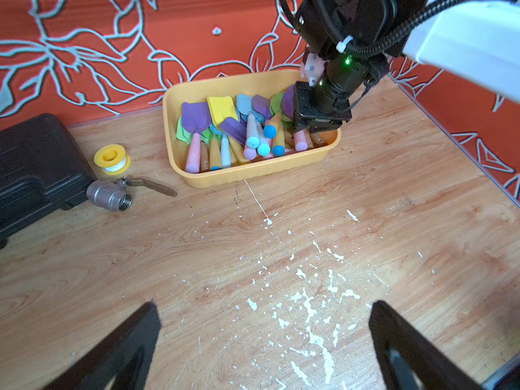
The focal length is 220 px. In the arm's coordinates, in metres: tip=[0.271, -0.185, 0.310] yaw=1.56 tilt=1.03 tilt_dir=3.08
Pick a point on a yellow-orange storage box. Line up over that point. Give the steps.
Yellow-orange storage box: pixel (251, 170)
Spot straight below the gripper: (246, 328)
Gap right in the picture ≈ -0.002 m
Gap up in the picture ≈ 0.249 m
Picture right, in the arm's axes = (cos(yaw), sin(yaw)) = (cos(1.56), sin(1.56)) = (0.011, 1.000)
Picture up, in the arm's axes = (-sin(yaw), cos(yaw)) = (-1.000, 0.011)
Move = gap right × picture right + gap up × picture up = -0.002 × (0.011, 1.000) + 0.249 × (-1.000, 0.011) = (-0.249, 0.001) m
Target = tip + move = (0.271, -0.185) + (-0.249, 0.001) = (0.022, -0.184) m
Distance to move = √((-0.249)² + 0.001²) = 0.249 m
Lined up already (within 0.02 m)? 0.249 ≥ 0.02, so no
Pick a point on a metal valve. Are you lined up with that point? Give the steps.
Metal valve: pixel (109, 196)
Spot straight below the gripper: (246, 328)
Gap right in the picture ≈ -0.250 m
Gap up in the picture ≈ 0.186 m
Picture right, in the arm's axes = (cos(yaw), sin(yaw)) = (cos(1.56), sin(1.56)) = (0.011, 1.000)
Picture up, in the arm's axes = (-sin(yaw), cos(yaw)) = (-1.000, 0.011)
Move = gap right × picture right + gap up × picture up = -0.250 × (0.011, 1.000) + 0.186 × (-1.000, 0.011) = (-0.189, -0.248) m
Target = tip + move = (0.271, -0.185) + (-0.189, -0.248) = (0.082, -0.433) m
Distance to move = √((-0.189)² + (-0.248)²) = 0.312 m
Lined up (within 0.02 m)? 0.312 ≥ 0.02, so no
